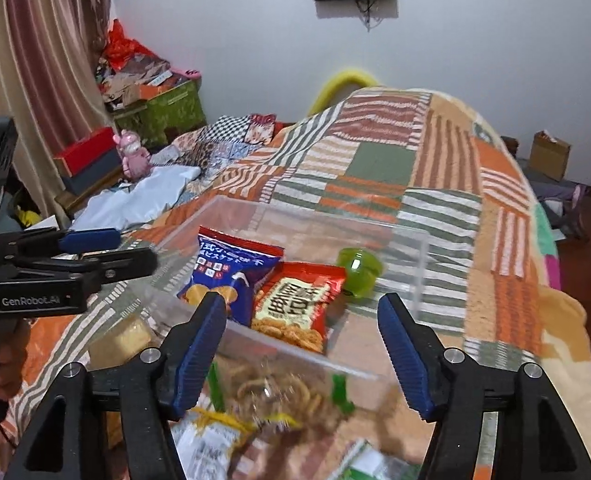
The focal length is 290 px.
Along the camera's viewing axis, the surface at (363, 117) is 22 inches out.
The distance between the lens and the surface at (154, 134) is 56 inches.
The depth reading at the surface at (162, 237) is 16 inches.
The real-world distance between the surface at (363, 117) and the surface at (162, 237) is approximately 18 inches.
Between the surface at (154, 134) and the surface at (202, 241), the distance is 57 inches.
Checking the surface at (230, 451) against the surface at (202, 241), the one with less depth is the surface at (230, 451).
